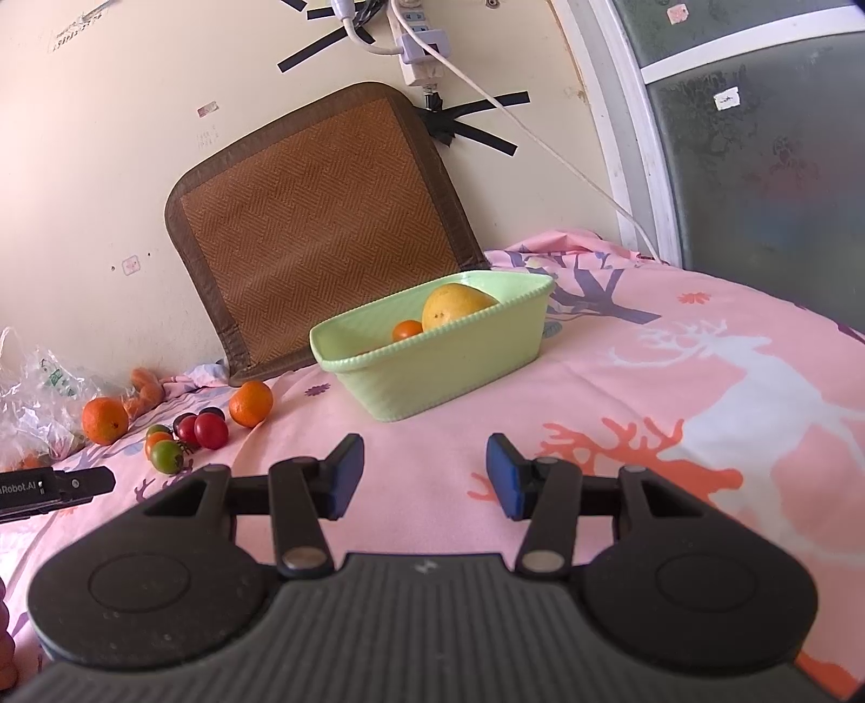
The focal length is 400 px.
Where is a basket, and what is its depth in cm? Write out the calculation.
Location: (432, 367)
Edge pixels: (338, 379), (549, 297)
Apparent size = sqrt((549 - 338)**2 + (379 - 297)**2) = 226 px
Real size ~ 14.8 cm
Distance = focal length * real size / apparent size = 400 * 14.8 / 226 = 26.2 cm
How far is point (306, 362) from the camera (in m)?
0.471
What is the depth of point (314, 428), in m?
0.284
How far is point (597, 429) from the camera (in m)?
0.189
